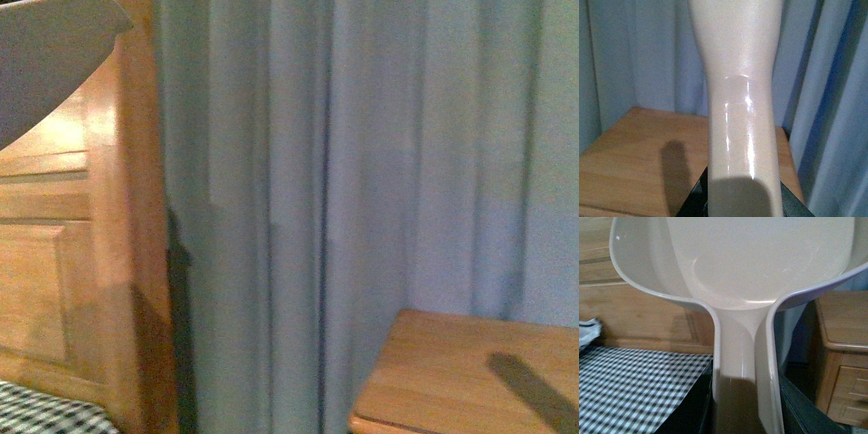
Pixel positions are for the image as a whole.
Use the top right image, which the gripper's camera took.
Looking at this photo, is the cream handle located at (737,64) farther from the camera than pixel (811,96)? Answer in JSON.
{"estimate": false}
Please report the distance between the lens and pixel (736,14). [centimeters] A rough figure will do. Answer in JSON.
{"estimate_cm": 9}
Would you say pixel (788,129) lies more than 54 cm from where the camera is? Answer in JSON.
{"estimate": true}
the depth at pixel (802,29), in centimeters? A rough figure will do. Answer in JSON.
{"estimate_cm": 58}
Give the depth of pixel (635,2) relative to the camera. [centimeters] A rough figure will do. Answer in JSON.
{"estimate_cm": 58}
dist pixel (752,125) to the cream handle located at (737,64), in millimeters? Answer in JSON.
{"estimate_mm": 22}
